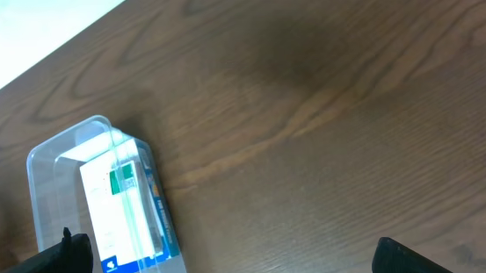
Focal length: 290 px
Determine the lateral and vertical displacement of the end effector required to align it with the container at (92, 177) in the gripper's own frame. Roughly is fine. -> It's 20 cm left and 12 cm down.
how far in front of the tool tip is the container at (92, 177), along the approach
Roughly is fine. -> Something like 28 cm.
